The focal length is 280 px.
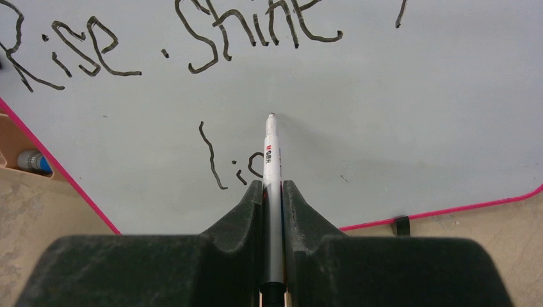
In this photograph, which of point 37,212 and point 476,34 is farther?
point 37,212

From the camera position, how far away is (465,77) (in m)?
0.185

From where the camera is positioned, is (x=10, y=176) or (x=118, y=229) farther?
(x=10, y=176)

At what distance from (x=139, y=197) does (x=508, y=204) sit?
36.0 cm

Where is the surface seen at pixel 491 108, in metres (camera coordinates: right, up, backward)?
(0.155, 0.036, -0.198)

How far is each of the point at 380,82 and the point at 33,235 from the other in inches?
18.91

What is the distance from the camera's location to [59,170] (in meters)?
0.230

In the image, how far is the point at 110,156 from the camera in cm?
22.2

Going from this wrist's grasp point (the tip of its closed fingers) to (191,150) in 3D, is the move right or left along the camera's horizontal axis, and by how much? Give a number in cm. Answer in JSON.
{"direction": "left", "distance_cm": 6.6}

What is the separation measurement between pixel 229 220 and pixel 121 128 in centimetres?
15.9

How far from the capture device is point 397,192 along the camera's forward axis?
246mm

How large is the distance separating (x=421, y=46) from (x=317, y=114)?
7.8 cm

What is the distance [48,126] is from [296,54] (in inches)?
7.52

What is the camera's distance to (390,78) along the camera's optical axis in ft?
0.610

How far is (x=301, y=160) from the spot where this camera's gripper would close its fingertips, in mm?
80

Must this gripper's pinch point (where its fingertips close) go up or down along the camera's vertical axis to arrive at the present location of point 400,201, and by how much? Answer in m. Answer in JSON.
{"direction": "down", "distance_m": 0.024}

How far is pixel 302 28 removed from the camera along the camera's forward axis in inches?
6.63

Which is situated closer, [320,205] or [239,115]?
[239,115]

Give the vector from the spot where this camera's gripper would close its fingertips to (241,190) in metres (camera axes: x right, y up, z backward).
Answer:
(-0.030, -0.013, -0.094)

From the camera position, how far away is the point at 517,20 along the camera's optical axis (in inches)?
6.52

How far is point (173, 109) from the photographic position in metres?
0.198

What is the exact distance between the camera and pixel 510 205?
0.916 ft

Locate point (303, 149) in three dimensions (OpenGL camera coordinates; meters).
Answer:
(0.021, 0.007, -0.219)

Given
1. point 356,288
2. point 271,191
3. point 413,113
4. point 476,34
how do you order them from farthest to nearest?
point 413,113, point 476,34, point 271,191, point 356,288

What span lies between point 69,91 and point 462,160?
30.1 cm

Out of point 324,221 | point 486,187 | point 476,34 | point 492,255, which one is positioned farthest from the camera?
point 492,255

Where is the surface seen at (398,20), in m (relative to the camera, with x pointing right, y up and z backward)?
(0.073, 0.083, -0.166)
